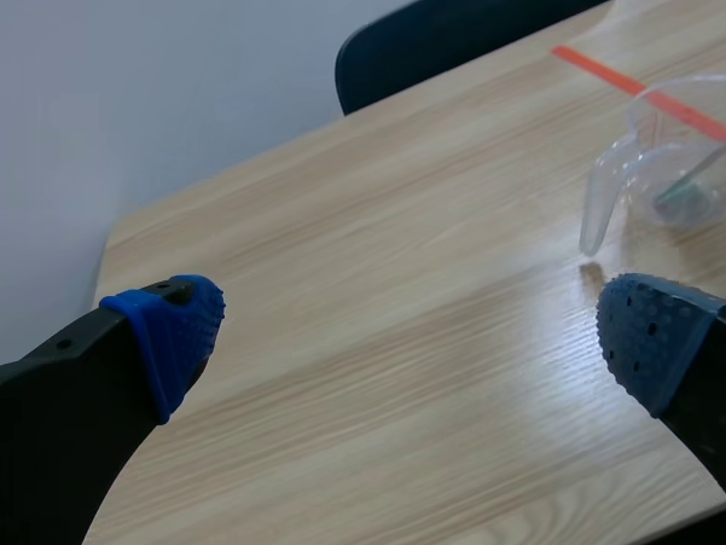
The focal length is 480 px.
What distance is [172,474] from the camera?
1.180ft

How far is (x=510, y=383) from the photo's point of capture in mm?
324

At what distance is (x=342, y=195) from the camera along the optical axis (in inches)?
21.41

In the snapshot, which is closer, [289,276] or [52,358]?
[52,358]

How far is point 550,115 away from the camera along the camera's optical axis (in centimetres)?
52.2

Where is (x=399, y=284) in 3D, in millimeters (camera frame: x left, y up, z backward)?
(-32, -11, -420)

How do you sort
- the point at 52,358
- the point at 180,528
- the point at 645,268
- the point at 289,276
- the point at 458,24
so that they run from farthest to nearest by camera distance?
the point at 458,24 > the point at 289,276 > the point at 645,268 > the point at 180,528 > the point at 52,358

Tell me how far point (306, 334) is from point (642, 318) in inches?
13.46

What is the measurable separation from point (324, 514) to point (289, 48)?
2.199 ft

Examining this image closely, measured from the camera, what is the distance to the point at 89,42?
2.018 ft

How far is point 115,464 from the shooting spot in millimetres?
83

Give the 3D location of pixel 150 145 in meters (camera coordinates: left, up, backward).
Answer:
(0.313, 0.187, -0.705)

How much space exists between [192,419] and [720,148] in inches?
16.89

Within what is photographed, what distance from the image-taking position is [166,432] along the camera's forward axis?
0.389 meters

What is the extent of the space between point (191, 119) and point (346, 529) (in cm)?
63.3

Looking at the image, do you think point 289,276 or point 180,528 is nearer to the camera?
point 180,528

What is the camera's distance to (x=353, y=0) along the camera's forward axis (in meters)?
0.743

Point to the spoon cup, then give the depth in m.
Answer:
(672, 158), 0.312 m
